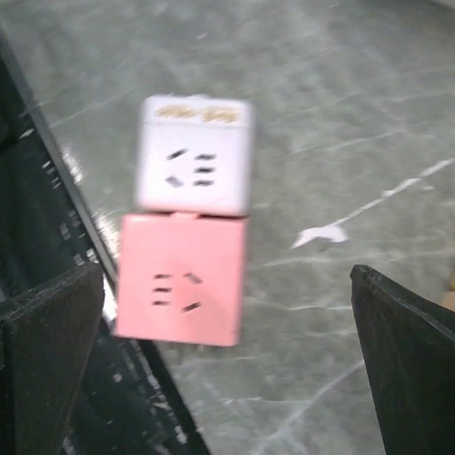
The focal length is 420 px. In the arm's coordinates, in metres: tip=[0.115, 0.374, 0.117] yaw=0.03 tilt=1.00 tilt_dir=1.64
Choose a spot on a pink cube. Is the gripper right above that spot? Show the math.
Pink cube: pixel (181, 249)
Spot straight below the gripper: (237, 273)
Offset right in the picture ≈ -0.026 m
Offset up in the picture ≈ 0.012 m
Picture right, in the arm's axes = (cos(yaw), sin(yaw)) = (cos(0.03), sin(0.03)) = (1.000, 0.030)
Picture up, in the arm's axes = (-sin(yaw), cos(yaw)) = (-0.030, 1.000)
Move = offset right · picture right + offset up · picture up = -0.026 · (1.000, 0.030) + 0.012 · (-0.030, 1.000) = (-0.026, 0.011) m
Target = tip + move = (0.115, 0.374) + (-0.026, 0.011) = (0.089, 0.385) m
Distance to move = √((-0.026)² + 0.011²) = 0.028 m
Lined up (within 0.02 m)? 0.028 ≥ 0.02, so no
